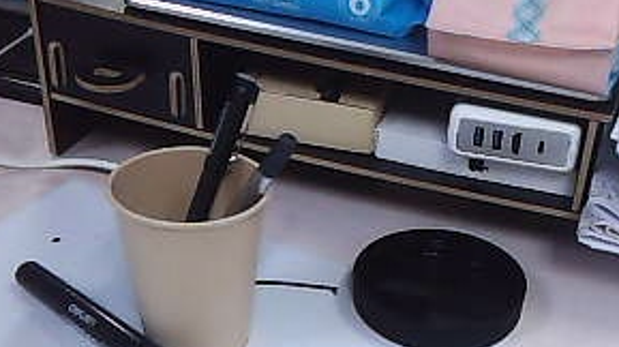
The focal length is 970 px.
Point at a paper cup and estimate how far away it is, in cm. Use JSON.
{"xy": [193, 273], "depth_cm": 45.6}
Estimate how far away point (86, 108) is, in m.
0.625
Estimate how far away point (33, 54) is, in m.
0.764
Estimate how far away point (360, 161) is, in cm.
60.5
